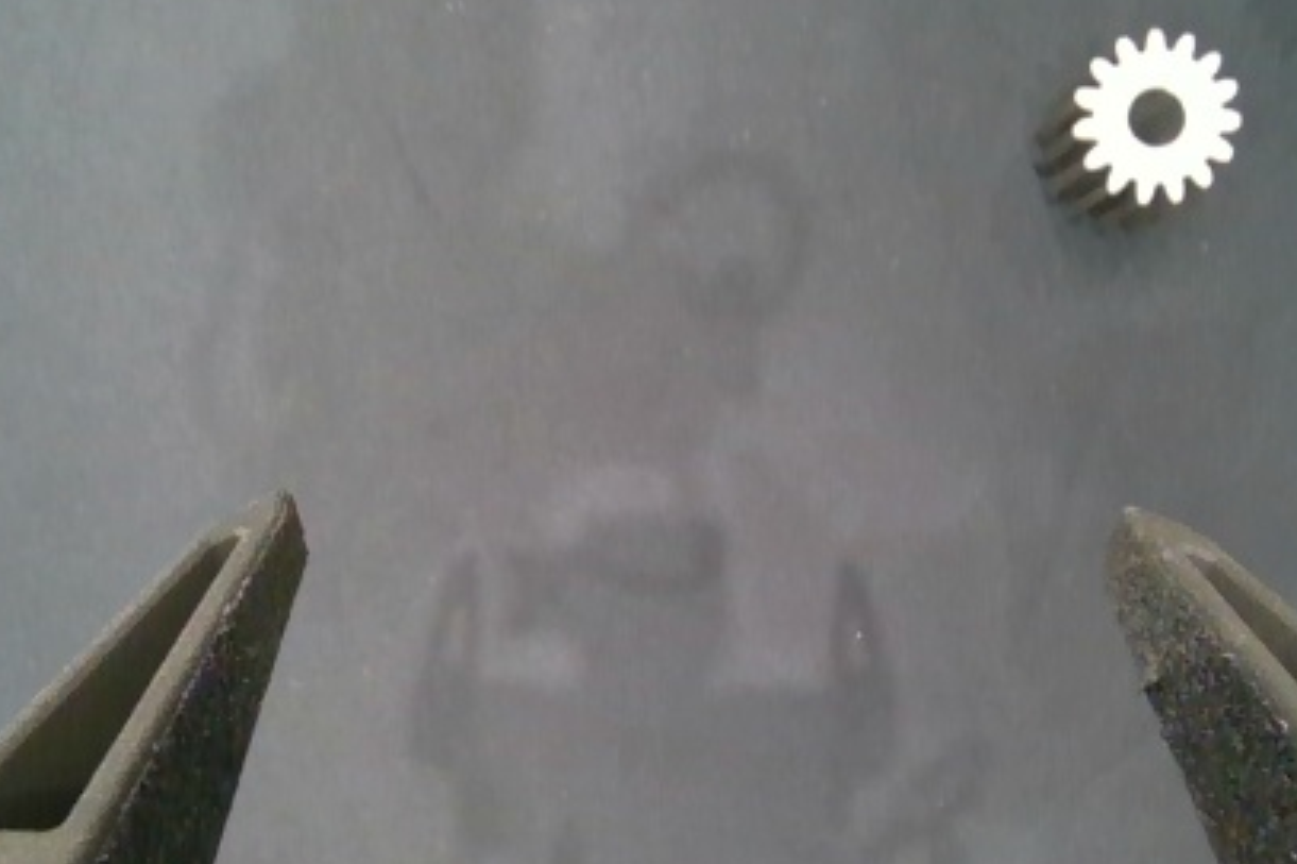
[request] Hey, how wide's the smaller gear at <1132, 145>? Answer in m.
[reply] Around 0.040 m.
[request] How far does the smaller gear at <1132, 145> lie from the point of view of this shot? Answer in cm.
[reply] Around 26.0 cm.
